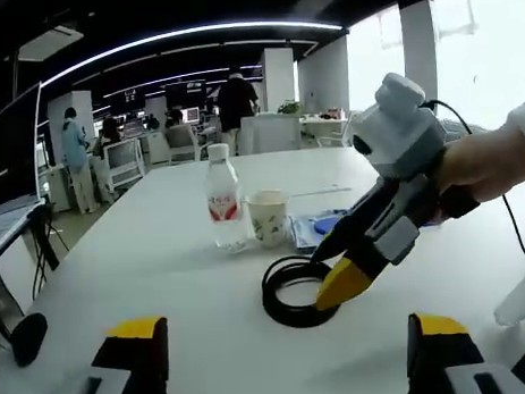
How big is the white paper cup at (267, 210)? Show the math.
True size ≈ 9.9 cm
Endpoints: (267, 190), (267, 246)
Apparent size = 246 - 190 = 56 px
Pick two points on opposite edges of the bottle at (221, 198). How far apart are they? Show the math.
True size ≈ 5.0 cm
Endpoints: (208, 201), (241, 195)
Apparent size = sqrt((241 - 208)^2 + (201 - 195)^2) = 34 px
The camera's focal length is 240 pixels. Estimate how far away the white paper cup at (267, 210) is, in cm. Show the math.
Depth = focal length * true size / apparent size = 240 * 9.9 / 56 = 42.4 cm
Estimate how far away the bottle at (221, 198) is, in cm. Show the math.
Depth = focal length * true size / apparent size = 240 * 5.0 / 34 = 35.3 cm
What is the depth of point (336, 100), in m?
4.876
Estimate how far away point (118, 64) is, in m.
3.687
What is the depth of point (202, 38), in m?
3.858
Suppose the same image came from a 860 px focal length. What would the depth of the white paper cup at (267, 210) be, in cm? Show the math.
Depth = focal length * true size / apparent size = 860 * 9.9 / 56 = 152.0 cm
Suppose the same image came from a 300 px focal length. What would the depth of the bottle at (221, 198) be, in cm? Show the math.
Depth = focal length * true size / apparent size = 300 * 5.0 / 34 = 44.1 cm
